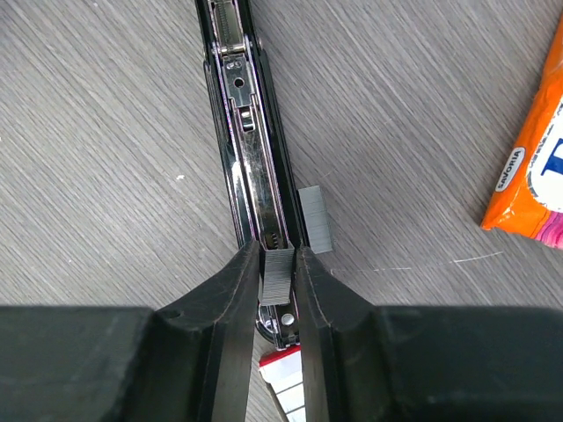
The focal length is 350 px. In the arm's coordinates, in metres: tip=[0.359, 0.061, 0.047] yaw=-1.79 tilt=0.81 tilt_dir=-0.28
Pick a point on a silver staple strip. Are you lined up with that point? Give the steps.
Silver staple strip: at (313, 207)
Spot straight below the gripper: (276, 252)
Offset right in the picture ≈ 0.021 m
Offset up in the picture ≈ 0.017 m
Picture right, in the arm's axes = (cos(yaw), sin(yaw)) = (cos(-1.79), sin(-1.79)) = (-0.217, -0.976)
Picture up, in the arm's axes = (-sin(yaw), cos(yaw)) = (0.976, -0.217)
Move = offset right × picture right + offset up × picture up = 0.021 × (-0.217, -0.976) + 0.017 × (0.976, -0.217) = (0.012, -0.024) m
New position = tip + move = (0.359, 0.061) + (0.012, -0.024) = (0.371, 0.037) m
Distance to move = √(0.012² + (-0.024)²) = 0.027 m
Lined up (within 0.02 m)? 0.027 ≥ 0.02, so no
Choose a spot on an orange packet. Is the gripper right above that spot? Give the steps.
Orange packet: at (526, 200)
Spot straight below the gripper: (276, 252)
Offset right in the picture ≈ 0.119 m
Offset up in the picture ≈ 0.022 m
Picture right, in the arm's axes = (cos(yaw), sin(yaw)) = (cos(-1.79), sin(-1.79)) = (-0.217, -0.976)
Picture up, in the arm's axes = (-sin(yaw), cos(yaw)) = (0.976, -0.217)
Move = offset right × picture right + offset up × picture up = 0.119 × (-0.217, -0.976) + 0.022 × (0.976, -0.217) = (-0.004, -0.121) m
New position = tip + move = (0.359, 0.061) + (-0.004, -0.121) = (0.355, -0.060) m
Distance to move = √((-0.004)² + (-0.121)²) = 0.121 m
Lined up (within 0.02 m)? 0.121 ≥ 0.02, so no
